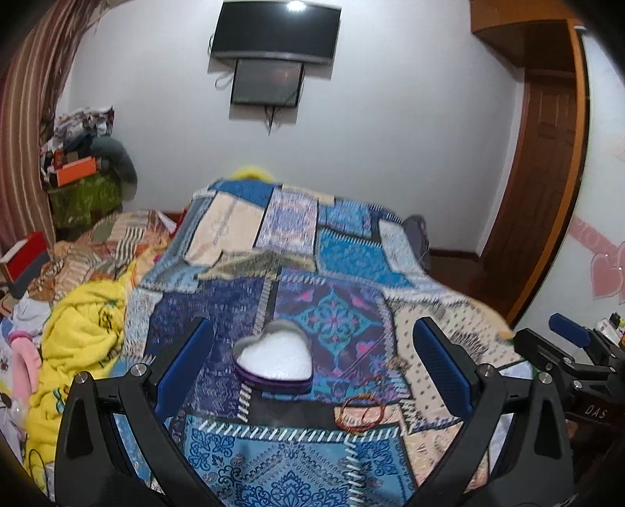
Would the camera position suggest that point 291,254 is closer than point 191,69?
Yes

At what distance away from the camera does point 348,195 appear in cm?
160.1

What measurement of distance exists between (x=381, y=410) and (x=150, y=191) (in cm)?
178.6

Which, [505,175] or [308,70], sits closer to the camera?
[308,70]

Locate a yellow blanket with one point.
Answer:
(81, 339)

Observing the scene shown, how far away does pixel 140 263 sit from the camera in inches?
19.63

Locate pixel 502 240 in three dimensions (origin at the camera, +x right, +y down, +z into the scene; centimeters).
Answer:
(167.1, -9.4, 165.0)

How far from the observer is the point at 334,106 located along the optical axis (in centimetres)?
128.5

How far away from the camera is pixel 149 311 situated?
1.104 ft

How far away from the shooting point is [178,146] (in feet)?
4.153

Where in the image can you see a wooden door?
[547,175]

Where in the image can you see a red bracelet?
(359, 413)

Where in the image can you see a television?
[273, 29]

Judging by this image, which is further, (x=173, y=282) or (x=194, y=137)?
(x=194, y=137)

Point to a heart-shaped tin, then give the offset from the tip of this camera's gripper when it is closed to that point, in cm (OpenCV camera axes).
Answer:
(273,360), offset (-4.8, 9.5, 13.2)

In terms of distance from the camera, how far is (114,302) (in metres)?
0.361

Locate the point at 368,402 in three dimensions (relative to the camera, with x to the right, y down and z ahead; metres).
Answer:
(0.069, 0.191, 0.255)

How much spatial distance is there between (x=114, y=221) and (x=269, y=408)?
43.28 inches

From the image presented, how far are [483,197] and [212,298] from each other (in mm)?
2227

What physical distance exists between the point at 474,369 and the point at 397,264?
2.225 feet

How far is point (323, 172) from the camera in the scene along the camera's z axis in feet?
4.931

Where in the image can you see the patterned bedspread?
(332,254)

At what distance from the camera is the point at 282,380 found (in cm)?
23.7
